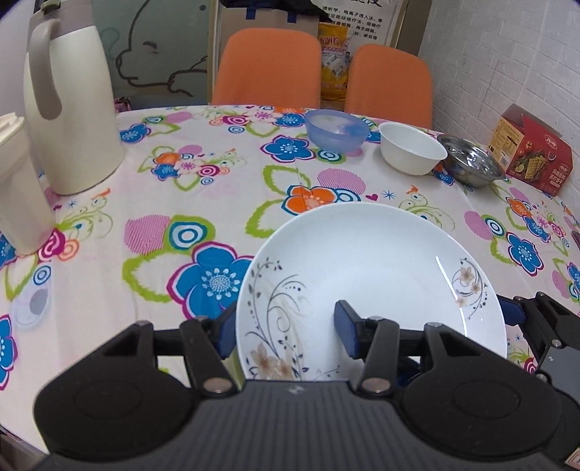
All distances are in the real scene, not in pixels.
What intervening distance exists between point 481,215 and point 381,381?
0.40m

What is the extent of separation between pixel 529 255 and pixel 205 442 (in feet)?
1.50

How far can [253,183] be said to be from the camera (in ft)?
1.04

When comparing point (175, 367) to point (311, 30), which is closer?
point (175, 367)

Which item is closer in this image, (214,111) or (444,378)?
(444,378)

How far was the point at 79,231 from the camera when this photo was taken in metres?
0.23

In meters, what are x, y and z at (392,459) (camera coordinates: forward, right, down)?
(0.036, 0.018, 0.041)

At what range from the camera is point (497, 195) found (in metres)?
0.41

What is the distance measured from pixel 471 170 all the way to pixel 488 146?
1.122 ft

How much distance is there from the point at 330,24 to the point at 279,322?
141.0 cm

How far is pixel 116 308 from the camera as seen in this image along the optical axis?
18.3 cm

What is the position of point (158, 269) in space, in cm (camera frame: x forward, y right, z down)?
(21.7, -12.5, 2.6)

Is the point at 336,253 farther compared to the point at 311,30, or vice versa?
the point at 311,30

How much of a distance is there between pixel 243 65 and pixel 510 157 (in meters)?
0.85

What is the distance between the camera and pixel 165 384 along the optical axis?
0.06m

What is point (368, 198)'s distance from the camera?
33.0cm

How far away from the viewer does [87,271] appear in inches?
7.84

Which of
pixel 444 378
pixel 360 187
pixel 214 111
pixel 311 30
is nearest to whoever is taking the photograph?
pixel 444 378

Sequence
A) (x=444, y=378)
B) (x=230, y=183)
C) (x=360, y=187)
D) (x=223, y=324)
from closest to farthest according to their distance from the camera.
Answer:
(x=444, y=378), (x=223, y=324), (x=230, y=183), (x=360, y=187)

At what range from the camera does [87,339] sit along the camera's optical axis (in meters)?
0.16

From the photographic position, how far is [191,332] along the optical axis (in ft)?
0.28

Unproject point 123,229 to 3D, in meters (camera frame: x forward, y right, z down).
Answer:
(0.240, -0.185, -0.012)

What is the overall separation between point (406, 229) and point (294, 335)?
4.39 inches
